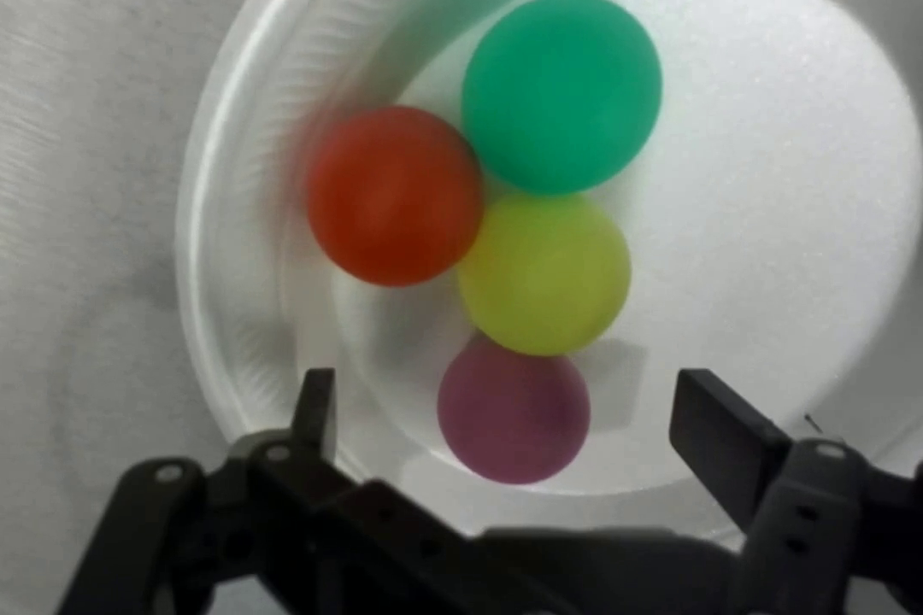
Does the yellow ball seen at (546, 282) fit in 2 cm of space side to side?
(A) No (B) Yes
A
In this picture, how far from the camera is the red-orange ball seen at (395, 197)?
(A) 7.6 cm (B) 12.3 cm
B
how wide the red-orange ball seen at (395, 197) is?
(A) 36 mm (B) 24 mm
A
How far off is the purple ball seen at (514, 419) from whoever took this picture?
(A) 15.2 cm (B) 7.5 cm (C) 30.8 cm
A
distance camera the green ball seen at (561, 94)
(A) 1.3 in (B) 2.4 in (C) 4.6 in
C
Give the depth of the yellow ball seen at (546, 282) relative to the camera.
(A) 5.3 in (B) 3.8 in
A
